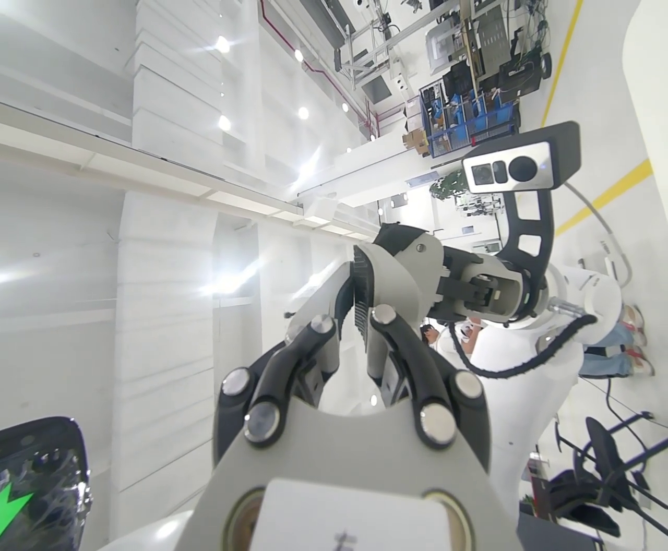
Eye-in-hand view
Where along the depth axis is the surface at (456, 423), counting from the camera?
0.06 m
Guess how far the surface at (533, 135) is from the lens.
0.15 m
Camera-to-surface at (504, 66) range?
2.97 m
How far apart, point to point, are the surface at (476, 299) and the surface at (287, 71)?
7.39 m
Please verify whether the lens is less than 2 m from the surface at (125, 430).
No
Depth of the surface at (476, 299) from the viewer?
0.18 m
